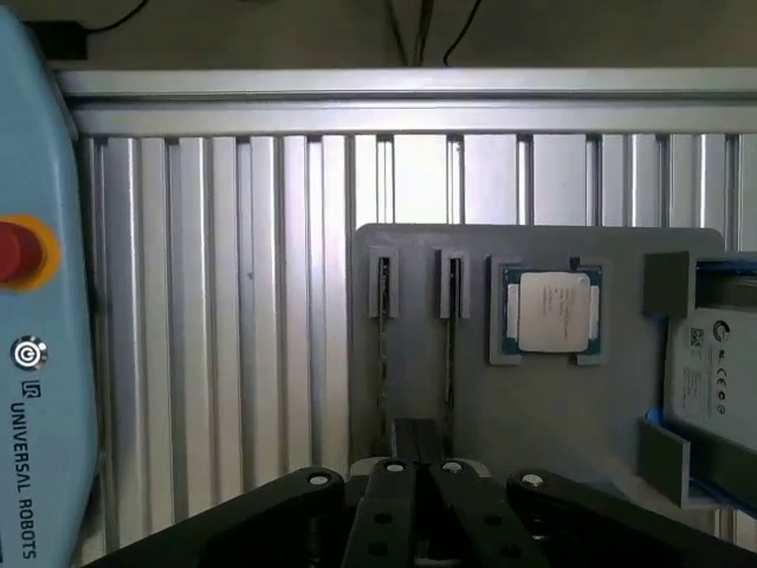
### If this picture were rotated 180 degrees, would the red button at 19,243 end up to the left or right of the square silver processor?
right

### Which direction, right or left, would a camera pan that heads away from the square silver processor?
left

### For the quickest grab of the red button at 19,243, should the gripper parked at the right or left edge of the picture be used?
left

